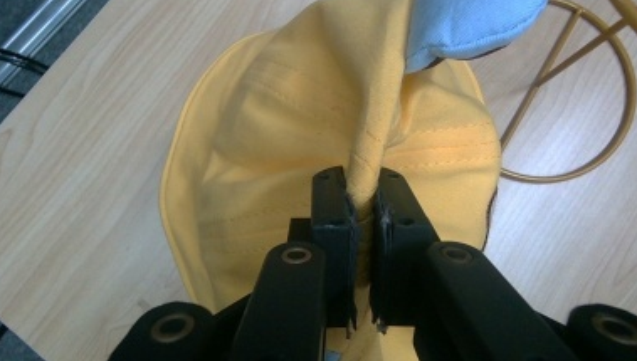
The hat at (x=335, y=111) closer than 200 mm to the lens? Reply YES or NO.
YES

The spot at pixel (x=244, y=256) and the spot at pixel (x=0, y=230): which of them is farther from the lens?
The spot at pixel (x=0, y=230)

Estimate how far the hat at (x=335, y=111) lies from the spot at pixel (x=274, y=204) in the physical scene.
44 mm

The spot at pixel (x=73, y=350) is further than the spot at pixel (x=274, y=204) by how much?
139 mm

